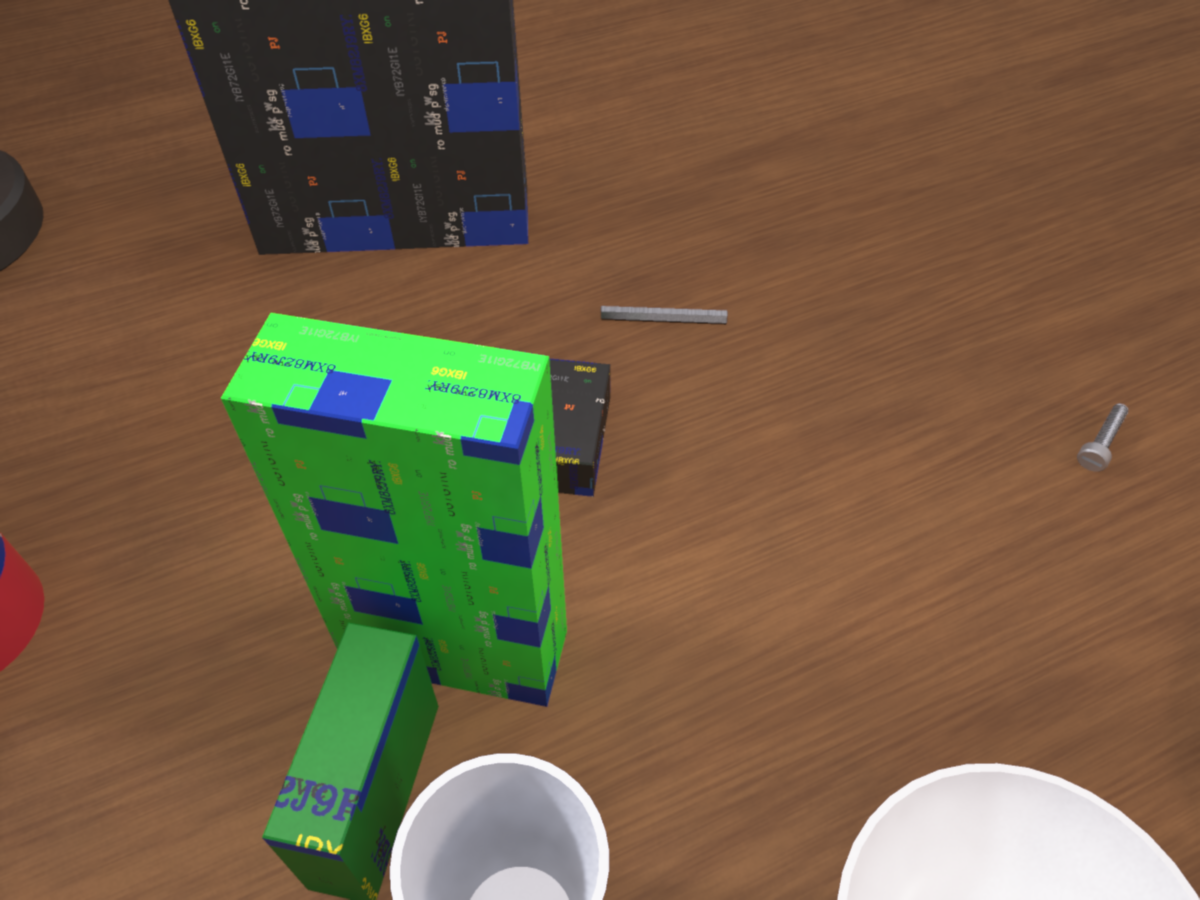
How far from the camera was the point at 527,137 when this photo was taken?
0.709 meters

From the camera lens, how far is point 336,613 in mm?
419

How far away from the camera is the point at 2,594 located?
44.8 centimetres

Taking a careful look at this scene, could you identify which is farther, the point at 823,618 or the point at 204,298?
the point at 204,298

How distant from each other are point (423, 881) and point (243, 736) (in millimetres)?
138

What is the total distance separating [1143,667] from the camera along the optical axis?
1.509ft

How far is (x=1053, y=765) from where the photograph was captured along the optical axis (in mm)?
432

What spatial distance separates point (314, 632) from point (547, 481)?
0.588 ft

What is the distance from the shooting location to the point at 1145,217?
0.652 meters

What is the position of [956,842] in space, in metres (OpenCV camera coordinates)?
(0.142, 0.156, 0.402)

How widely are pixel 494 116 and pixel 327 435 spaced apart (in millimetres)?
309

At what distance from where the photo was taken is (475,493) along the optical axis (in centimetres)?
32.5

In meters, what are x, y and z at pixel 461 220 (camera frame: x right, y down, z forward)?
(-0.085, -0.141, 0.621)

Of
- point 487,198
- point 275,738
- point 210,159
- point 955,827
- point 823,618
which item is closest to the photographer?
point 955,827

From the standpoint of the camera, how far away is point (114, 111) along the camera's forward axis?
730mm

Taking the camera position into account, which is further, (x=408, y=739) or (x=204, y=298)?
(x=204, y=298)

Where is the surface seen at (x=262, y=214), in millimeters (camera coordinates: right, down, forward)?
(-204, -142, 609)

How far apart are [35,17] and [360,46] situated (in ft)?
1.490

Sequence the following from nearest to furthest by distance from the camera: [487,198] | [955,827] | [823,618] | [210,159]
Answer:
[955,827] → [823,618] → [487,198] → [210,159]

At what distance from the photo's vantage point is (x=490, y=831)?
14.85 inches

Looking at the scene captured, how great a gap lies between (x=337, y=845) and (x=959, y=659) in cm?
28.3

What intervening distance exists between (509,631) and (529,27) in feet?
1.868
